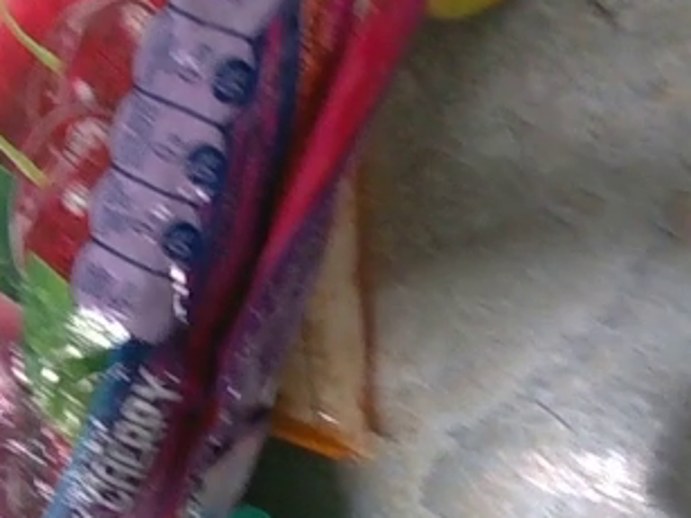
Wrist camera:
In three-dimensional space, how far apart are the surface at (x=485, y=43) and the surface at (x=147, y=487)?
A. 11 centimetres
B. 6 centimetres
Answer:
B
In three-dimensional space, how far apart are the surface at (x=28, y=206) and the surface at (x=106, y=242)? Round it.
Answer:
1 centimetre
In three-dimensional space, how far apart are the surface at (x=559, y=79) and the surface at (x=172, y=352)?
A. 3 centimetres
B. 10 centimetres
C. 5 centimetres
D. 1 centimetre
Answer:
C
